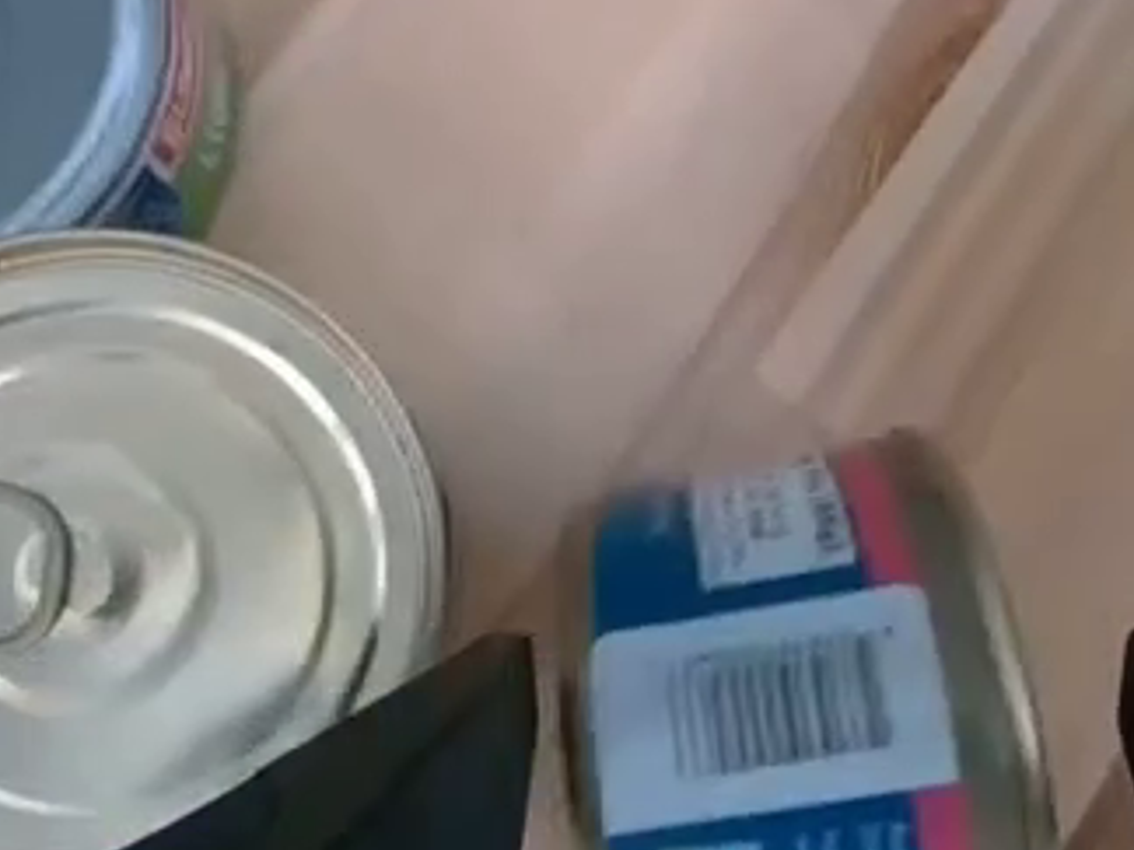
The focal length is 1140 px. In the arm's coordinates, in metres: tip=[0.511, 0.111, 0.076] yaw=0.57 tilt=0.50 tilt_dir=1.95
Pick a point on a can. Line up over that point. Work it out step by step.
Can: at (78, 557)
Going straight down, the gripper lands at: (753, 662)
Gap right in the picture ≈ -0.087 m
Gap up in the picture ≈ 0.014 m
Picture right, in the arm's axes = (cos(yaw), sin(yaw)) = (cos(0.57), sin(0.57)) = (0.842, 0.540)
Picture up, in the arm's axes = (-sin(yaw), cos(yaw)) = (-0.540, 0.842)
Move = gap right × picture right + gap up × picture up = -0.087 × (0.842, 0.540) + 0.014 × (-0.540, 0.842) = (-0.081, -0.035) m
New position = tip + move = (0.511, 0.111) + (-0.081, -0.035) = (0.430, 0.076) m
Length of the move = √((-0.081)² + (-0.035)²) = 0.088 m
Lined up before moving (within 0.02 m)? 0.088 ≥ 0.02, so no
